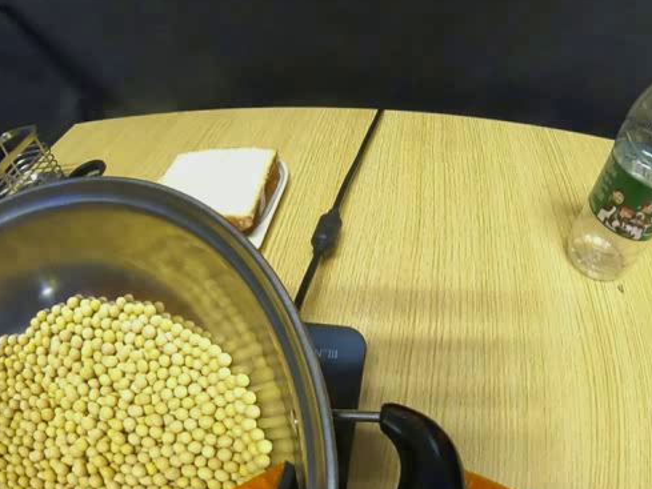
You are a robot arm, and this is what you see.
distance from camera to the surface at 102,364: 0.193 meters
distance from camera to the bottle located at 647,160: 0.209 meters
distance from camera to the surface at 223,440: 0.166 meters
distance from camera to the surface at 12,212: 0.187 meters
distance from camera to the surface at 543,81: 0.486 meters
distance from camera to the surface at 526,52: 0.465 meters
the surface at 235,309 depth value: 0.172 meters
